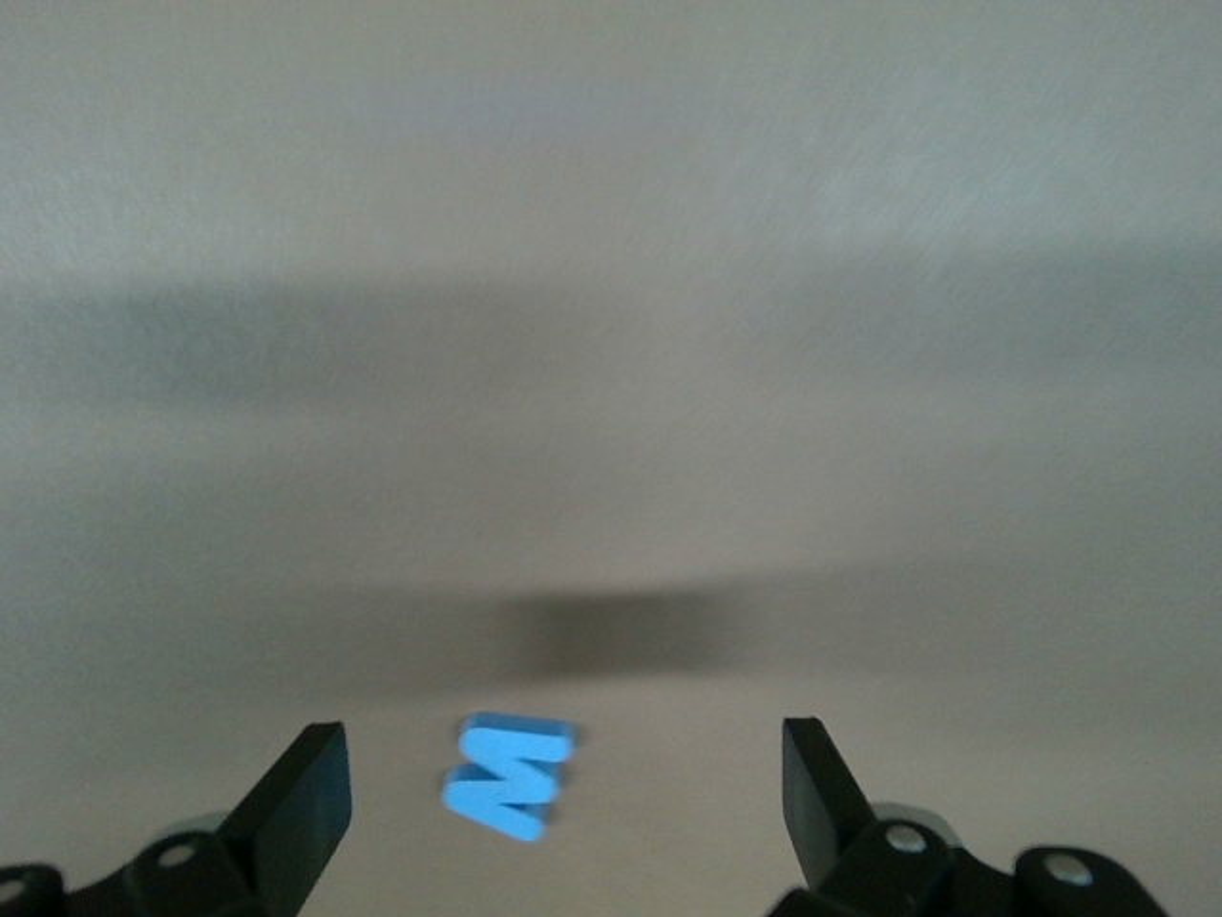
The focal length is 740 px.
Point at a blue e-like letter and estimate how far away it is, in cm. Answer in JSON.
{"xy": [503, 791], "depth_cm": 22.1}
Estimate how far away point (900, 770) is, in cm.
23.0
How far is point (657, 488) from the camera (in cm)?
20.6
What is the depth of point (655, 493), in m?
0.21
